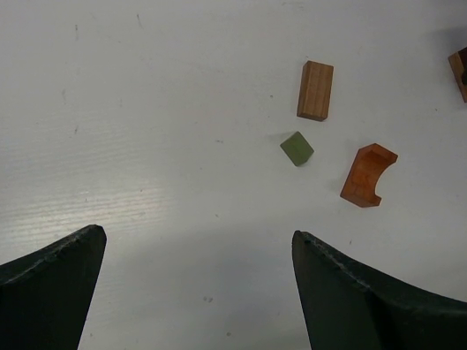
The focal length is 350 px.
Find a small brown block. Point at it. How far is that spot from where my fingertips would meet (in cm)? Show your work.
Where the fingertips would meet: pixel (195, 236), depth ≈ 14.9 cm
Small brown block: pixel (314, 84), depth ≈ 36.9 cm
Forward = object depth - fingertip depth = 36.9 - 14.9 = 22.0 cm
Right of the fingertips ≈ 11.8 cm
Down from the fingertips ≈ -13.7 cm
Distance = √(forward² + right² + down²) = √(22.0² + 11.8² + (-13.7)²) = 28.5 cm
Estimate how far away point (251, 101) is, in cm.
37.0
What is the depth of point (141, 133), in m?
0.349
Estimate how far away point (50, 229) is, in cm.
32.7
